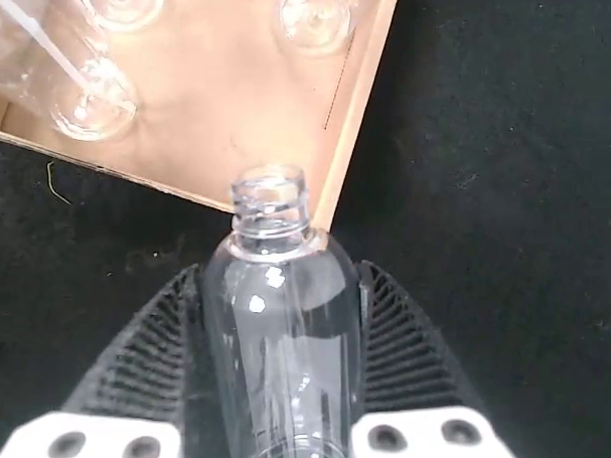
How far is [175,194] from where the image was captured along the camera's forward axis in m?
0.21

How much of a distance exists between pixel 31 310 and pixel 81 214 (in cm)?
4.7

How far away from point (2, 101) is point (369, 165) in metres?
0.17

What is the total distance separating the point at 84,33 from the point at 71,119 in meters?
0.04

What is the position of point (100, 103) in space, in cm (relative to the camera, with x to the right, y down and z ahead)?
(-9.4, -5.8, 20.8)

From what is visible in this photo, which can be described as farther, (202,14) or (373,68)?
(202,14)

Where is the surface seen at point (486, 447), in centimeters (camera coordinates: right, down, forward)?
(2.9, 3.6, 7.6)

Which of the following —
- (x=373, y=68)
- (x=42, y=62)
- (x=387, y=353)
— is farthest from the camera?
(x=42, y=62)

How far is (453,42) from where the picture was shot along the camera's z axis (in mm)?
229

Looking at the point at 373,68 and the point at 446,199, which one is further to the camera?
the point at 446,199

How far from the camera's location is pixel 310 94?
8.63 inches

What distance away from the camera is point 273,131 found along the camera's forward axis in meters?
0.22

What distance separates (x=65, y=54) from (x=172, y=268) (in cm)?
10.9

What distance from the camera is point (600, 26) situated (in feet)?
0.78

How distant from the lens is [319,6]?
22.0 centimetres

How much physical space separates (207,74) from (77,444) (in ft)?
0.58

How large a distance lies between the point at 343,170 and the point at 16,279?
154 millimetres

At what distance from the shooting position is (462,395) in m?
0.09

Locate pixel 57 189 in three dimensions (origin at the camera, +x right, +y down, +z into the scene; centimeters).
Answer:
(-11.3, -1.8, 20.7)

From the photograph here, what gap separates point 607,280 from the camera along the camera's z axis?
0.23 m

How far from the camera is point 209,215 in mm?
213

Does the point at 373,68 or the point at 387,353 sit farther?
the point at 373,68

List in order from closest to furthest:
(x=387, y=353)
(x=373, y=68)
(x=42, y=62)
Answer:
(x=387, y=353) → (x=373, y=68) → (x=42, y=62)
